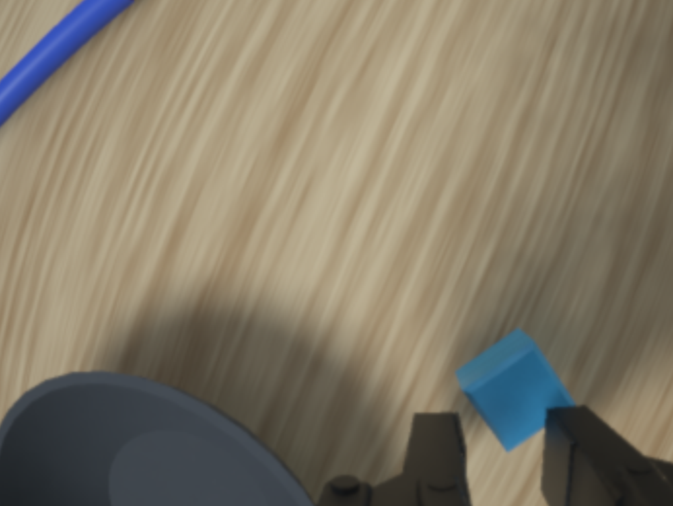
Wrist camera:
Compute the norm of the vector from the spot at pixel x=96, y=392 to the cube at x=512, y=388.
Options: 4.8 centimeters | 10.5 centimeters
10.5 centimeters
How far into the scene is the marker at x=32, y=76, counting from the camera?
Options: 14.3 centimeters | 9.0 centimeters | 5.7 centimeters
14.3 centimeters
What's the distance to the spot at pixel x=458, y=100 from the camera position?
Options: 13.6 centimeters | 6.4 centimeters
13.6 centimeters
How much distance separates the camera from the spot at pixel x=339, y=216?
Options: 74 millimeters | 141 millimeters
141 millimeters
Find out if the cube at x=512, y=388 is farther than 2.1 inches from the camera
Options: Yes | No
Yes
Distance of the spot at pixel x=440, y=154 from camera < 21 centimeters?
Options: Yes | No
Yes
